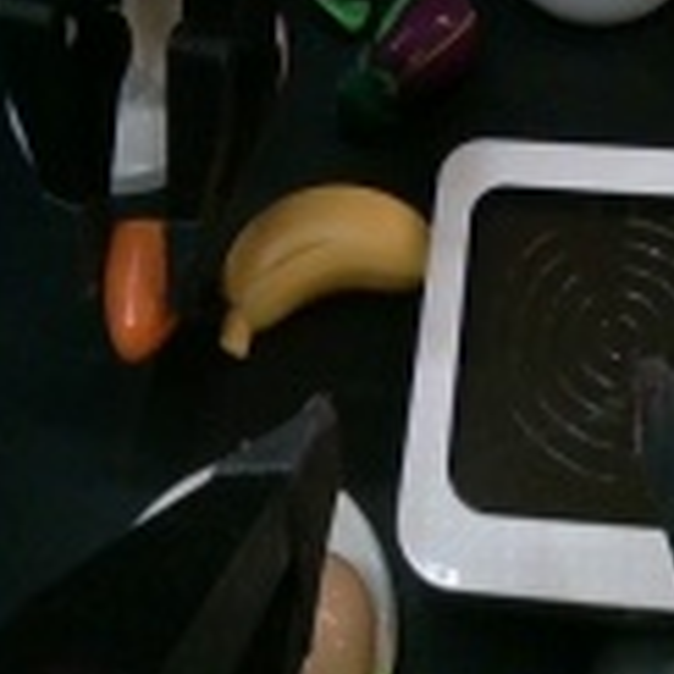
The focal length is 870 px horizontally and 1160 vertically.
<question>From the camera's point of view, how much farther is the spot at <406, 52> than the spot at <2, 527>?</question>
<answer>The spot at <406, 52> is 68 mm farther back.</answer>
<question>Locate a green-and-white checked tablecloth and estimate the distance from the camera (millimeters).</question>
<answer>There isn't a green-and-white checked tablecloth in this view.</answer>
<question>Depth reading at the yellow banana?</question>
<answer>Looks like 352 mm.</answer>
